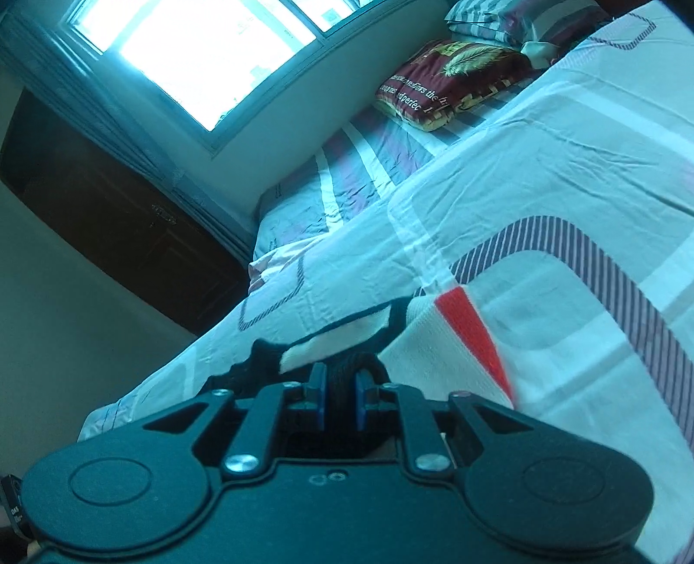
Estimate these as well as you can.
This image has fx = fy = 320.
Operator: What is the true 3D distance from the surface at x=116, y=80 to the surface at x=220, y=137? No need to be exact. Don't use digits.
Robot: seventy-five centimetres
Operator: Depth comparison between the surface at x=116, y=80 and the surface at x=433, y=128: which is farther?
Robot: the surface at x=116, y=80
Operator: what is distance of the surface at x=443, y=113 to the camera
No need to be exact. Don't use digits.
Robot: eighty-eight centimetres
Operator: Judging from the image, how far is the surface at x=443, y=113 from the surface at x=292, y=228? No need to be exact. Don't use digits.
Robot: sixty-seven centimetres
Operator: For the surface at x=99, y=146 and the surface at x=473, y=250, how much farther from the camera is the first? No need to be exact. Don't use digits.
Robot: one hundred two centimetres
